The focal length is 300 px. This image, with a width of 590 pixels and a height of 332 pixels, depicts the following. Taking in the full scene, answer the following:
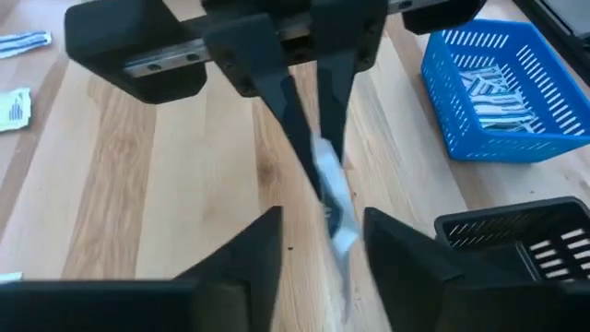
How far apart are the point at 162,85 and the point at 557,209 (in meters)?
0.263

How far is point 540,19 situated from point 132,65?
51.9 cm

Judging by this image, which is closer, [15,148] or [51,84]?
[15,148]

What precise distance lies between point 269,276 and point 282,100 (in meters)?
0.070

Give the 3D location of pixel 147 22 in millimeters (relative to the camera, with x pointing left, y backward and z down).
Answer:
(60, -120, -58)

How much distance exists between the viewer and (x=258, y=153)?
26.1 cm

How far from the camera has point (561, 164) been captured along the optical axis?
0.287m

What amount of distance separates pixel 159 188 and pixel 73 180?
6.7 cm

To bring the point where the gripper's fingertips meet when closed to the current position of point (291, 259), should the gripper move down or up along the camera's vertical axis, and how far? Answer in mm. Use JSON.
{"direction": "down", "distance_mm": 49}

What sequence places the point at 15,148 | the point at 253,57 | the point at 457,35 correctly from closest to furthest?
1. the point at 253,57
2. the point at 15,148
3. the point at 457,35

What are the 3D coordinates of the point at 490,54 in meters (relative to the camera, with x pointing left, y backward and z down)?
(-0.215, -0.326, -0.122)

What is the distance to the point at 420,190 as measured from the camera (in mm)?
257

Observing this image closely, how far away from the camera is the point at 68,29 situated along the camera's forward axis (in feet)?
0.391

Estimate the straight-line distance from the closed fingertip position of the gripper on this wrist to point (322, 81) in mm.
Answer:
54

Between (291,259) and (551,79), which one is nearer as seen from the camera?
(291,259)

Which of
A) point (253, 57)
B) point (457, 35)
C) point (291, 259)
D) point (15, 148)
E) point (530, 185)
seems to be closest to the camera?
point (253, 57)

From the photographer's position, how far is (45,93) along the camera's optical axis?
27.2 cm

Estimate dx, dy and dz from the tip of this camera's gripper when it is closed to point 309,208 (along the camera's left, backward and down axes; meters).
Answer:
(-0.001, -0.129, 0.016)

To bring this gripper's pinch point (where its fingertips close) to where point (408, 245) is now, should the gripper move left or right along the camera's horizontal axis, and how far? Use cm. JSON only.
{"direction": "right", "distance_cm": 1.8}

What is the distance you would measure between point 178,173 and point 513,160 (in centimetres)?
29.6

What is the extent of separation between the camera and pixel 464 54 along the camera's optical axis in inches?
12.88

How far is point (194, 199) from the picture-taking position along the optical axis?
0.766 feet

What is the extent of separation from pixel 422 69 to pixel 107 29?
0.996 feet

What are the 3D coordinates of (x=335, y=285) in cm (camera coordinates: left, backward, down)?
(-2.8, -21.0, 8.4)

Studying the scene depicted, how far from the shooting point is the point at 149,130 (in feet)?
0.861

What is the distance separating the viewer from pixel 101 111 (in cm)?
26.8

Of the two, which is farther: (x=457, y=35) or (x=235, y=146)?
(x=457, y=35)
